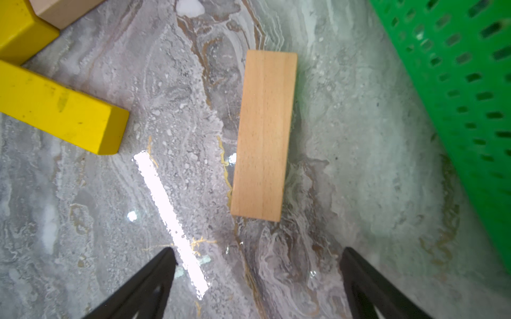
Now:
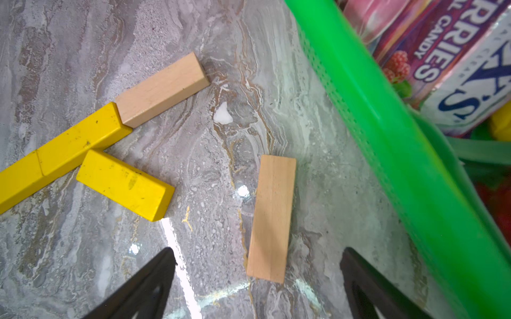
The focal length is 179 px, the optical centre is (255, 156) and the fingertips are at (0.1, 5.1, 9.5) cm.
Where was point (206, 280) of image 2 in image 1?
[181, 226]
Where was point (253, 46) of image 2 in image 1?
out of view
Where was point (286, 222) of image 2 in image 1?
[283, 144]
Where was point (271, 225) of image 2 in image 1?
[262, 148]
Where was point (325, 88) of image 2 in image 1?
out of view
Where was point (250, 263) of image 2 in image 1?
[235, 200]
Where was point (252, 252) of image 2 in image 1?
[237, 186]
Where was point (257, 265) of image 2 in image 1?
[244, 202]
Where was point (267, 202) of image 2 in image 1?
[256, 118]
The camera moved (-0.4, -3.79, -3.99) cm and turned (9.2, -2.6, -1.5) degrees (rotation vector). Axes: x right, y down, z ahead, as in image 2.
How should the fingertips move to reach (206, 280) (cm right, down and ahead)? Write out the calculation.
In image 1: (181, 226)
Lens distortion: small
With the camera's turn undone = (181, 226) rotated by (-9.2, 2.6, 1.5) degrees = (183, 258)
Disparity in x = 183 − 206 = -23 px
Pixels from centre = 183 − 255 = -72 px
Depth = (focal length × move right − pixels from centre × move ahead) / disparity = (179 × (-0.4) − (-72) × (-3.99)) / (-23) = (-71.6 − 287.28) / (-23) = -358.88 / (-23) = 15.6 cm
Right of the camera ≈ -4.3 cm
Down from the camera ≈ 10.1 cm
Offset = (right, down, depth) − fingertips = (-4.3, 10.1, 15.6) − (0.1, 5.1, 9.5) = (-4.4, 5.0, 6.1) cm
Between the fingers? no
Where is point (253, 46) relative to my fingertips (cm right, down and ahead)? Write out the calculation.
In image 1: out of view, so can't triangulate
Estimated depth ≈ 18.0 cm
Right of the camera ≈ -0.2 cm
Down from the camera ≈ -10.3 cm
Offset = (right, down, depth) − fingertips = (-0.2, -10.3, 18.0) − (0.1, 5.1, 9.5) = (-0.3, -15.4, 8.5) cm
Between the fingers? no
